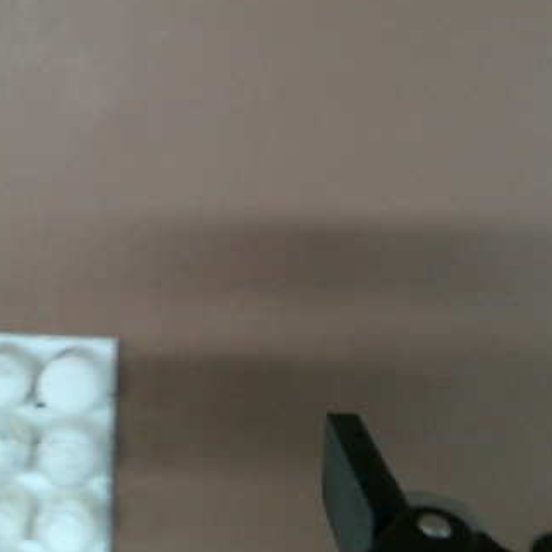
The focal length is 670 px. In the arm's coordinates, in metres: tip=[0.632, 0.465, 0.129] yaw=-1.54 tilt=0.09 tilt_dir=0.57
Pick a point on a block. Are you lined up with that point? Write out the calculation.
Block: at (21, 516)
Going straight down, the gripper lands at: (166, 308)
Gap right in the image: about -0.062 m
Gap up in the image: about -0.087 m
Image right, in the arm's axes = (cos(yaw), sin(yaw)) = (cos(-1.54), sin(-1.54)) = (0.031, -1.000)
Image up, in the arm's axes = (-sin(yaw), cos(yaw)) = (1.000, 0.031)
Move = gap right * image right + gap up * image up = -0.062 * (0.031, -1.000) + (-0.087) * (1.000, 0.031) = (-0.089, 0.059) m
Goal = tip + move = (0.632, 0.465) + (-0.089, 0.059) = (0.543, 0.524) m
Distance to move = sqrt((-0.089)^2 + 0.059^2) = 0.107 m
Lined up (within 0.02 m)? 0.107 >= 0.02, so no
